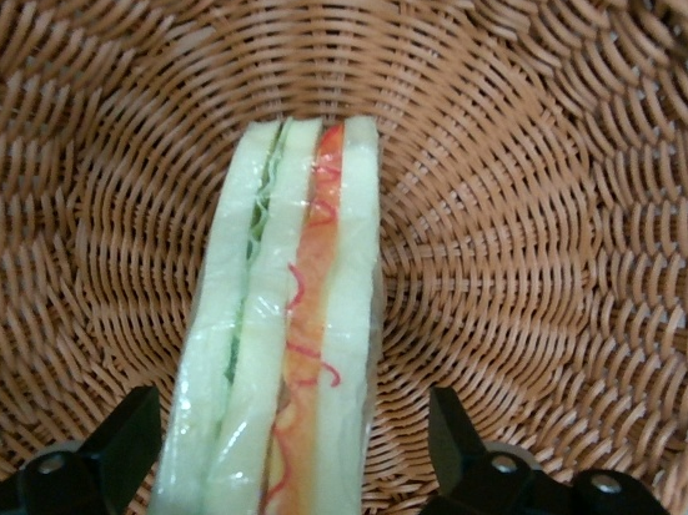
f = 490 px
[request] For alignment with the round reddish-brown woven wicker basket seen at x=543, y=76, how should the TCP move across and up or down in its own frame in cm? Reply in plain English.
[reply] 8.9 cm to the right and 11.0 cm up to line up with the round reddish-brown woven wicker basket.
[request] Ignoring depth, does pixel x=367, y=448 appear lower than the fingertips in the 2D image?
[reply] Yes.
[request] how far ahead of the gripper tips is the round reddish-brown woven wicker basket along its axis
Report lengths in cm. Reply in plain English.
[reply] 3.2 cm along the approach axis.
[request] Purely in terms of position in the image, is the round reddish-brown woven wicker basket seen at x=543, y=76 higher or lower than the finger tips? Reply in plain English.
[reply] In the image, the round reddish-brown woven wicker basket seen at x=543, y=76 appears higher than the finger tips.
